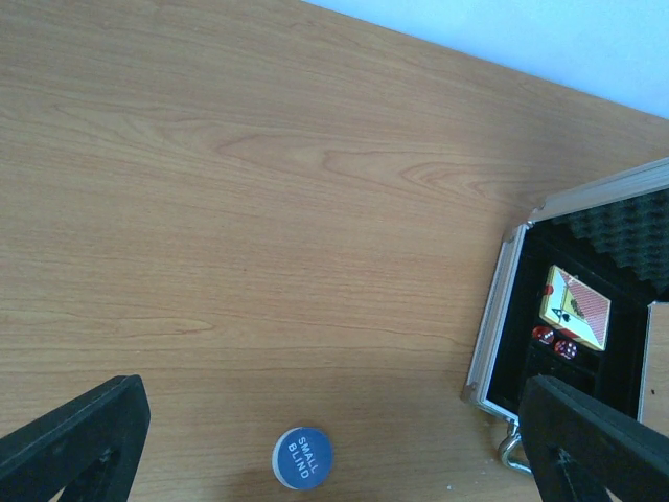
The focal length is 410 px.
Give a pixel on the blue token, and its distance along the optical axis in centimetres. If it isn't there, say "unknown".

(302, 457), 33.2 cm

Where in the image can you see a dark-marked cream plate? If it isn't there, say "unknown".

unknown

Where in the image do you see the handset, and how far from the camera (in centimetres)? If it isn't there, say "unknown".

unknown

Estimate how far the surface at (292, 486) lies from the surface at (286, 169) in the physical scene. Report lengths in centimetres. Leave out the unit.

28.1

